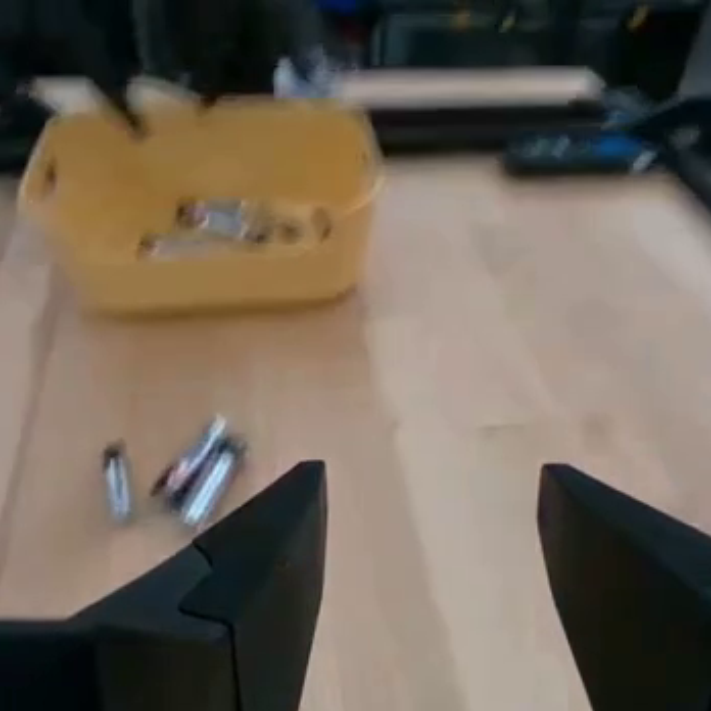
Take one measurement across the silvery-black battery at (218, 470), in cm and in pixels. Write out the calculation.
Physical size ~ 4.9 cm
Endpoints: (187, 524), (236, 439)
Size in the image = sqrt((236 - 187)**2 + (524 - 439)**2) = 98 px
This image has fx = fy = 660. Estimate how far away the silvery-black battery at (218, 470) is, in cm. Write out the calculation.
Distance from the camera = focal length * physical size / size in the image = 660 * 4.9 / 98 = 33.0 cm
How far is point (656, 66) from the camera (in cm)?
225.7
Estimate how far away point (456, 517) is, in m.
0.32
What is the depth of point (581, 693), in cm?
26.0
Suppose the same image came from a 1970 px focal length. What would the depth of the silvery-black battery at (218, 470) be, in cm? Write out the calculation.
Distance from the camera = focal length * physical size / size in the image = 1970 * 4.9 / 98 = 98.5 cm
